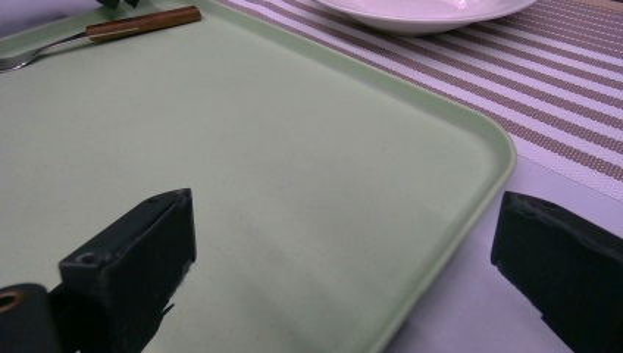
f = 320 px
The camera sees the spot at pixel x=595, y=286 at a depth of 0.063 m.
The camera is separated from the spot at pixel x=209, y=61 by 0.257 m.
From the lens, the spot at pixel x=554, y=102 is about 0.209 m away.
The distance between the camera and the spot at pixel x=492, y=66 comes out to 0.240 m.
